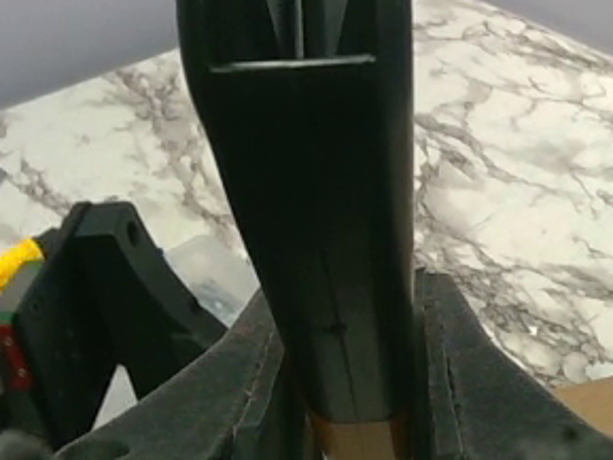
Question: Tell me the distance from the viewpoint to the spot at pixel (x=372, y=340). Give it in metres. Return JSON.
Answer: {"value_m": 0.087}

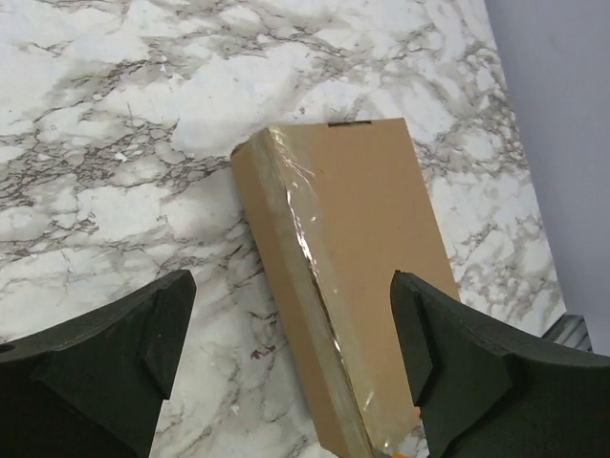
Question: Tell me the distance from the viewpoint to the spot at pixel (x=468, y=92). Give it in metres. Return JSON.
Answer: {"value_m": 0.575}

